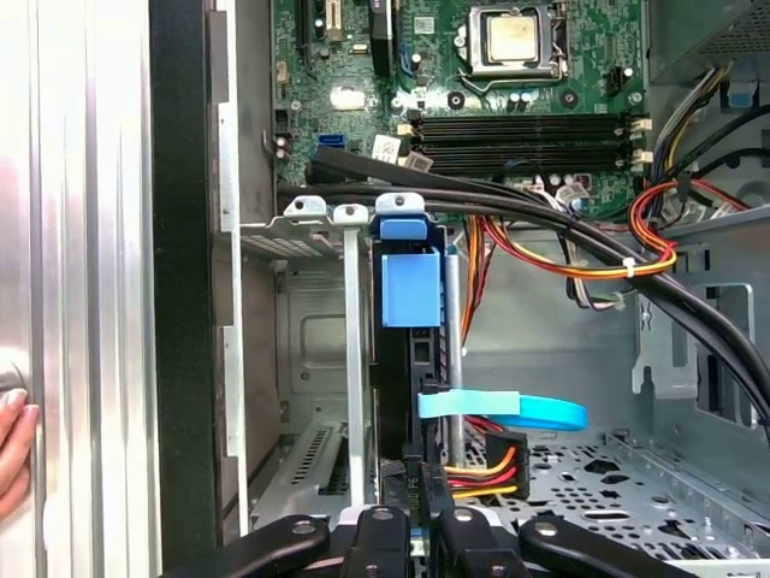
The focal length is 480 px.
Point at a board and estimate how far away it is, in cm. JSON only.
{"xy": [603, 27], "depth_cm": 31.4}
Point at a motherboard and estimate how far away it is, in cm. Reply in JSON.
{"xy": [487, 89], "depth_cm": 31.3}
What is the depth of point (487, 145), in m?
0.31
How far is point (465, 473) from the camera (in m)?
0.16
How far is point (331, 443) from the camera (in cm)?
27.7
